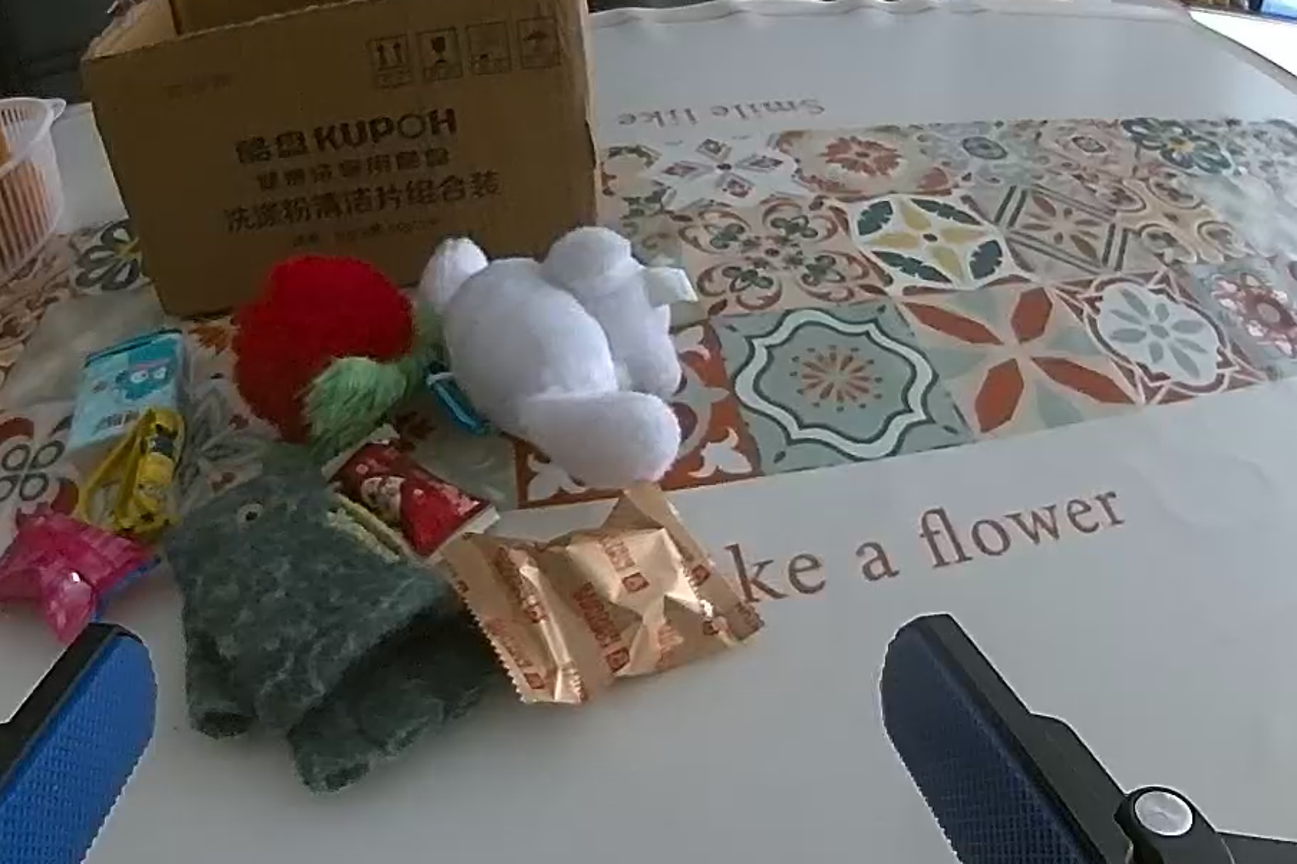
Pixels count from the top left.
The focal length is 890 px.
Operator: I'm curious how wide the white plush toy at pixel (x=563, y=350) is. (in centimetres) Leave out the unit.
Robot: 9.1
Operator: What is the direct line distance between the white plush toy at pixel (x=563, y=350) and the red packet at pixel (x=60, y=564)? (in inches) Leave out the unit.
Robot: 7.9
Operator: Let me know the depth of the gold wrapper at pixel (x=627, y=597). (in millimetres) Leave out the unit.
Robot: 253
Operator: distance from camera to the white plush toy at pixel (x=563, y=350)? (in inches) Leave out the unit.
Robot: 12.4
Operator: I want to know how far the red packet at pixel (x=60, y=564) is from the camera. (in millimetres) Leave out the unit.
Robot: 286
